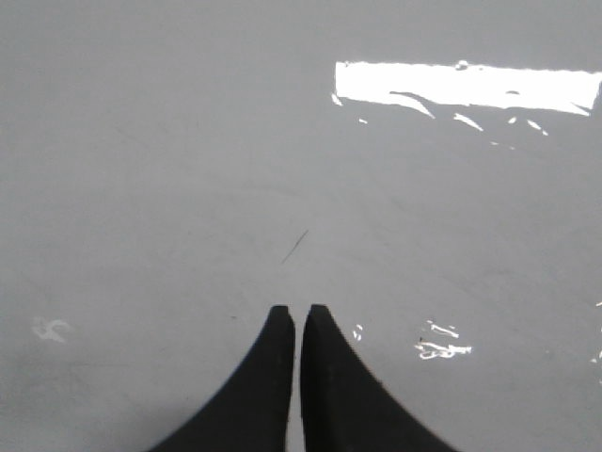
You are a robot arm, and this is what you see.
Could you work out the distance between the spot at pixel (165, 225) and the short thin dark stroke at pixel (294, 247) in centimetres? Just the number. 5.5
Could you work out the distance between the spot at pixel (514, 307) and the spot at pixel (86, 382) in centimetres? Just the number. 17.6
Could you work out the distance between the spot at pixel (457, 306) and the spot at pixel (325, 380) in centimetres? Just the number. 13.0
Could you work out the distance between the spot at pixel (555, 72) and the spot at pixel (414, 93) in centimetres? Just the number. 6.7
Work out how far the short thin dark stroke at pixel (294, 247) is from the camera's viewpoint. Give it in centimetres. Just the number. 19.6
Estimate the camera's range to the spot at pixel (165, 225). Give it in centimetres. Just the number. 19.5
Check: the spot at pixel (86, 382) nearer than 8 cm to camera? Yes or no? No.
